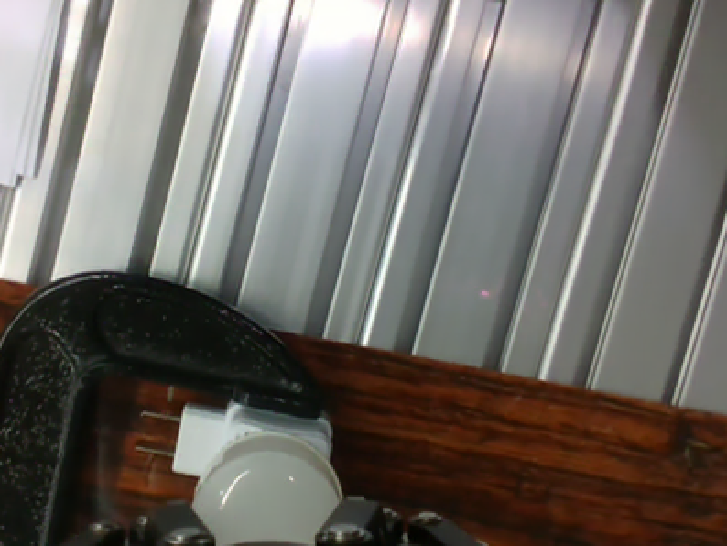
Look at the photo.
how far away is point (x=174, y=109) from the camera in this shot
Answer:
About 34.4 cm
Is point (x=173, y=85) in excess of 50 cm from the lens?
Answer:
Nope
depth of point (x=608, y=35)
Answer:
About 36.5 cm
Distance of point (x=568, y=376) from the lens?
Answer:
About 37.3 cm
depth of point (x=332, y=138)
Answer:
About 35.3 cm
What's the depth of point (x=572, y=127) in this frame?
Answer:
About 36.6 cm
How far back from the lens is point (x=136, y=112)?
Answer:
About 34.2 cm
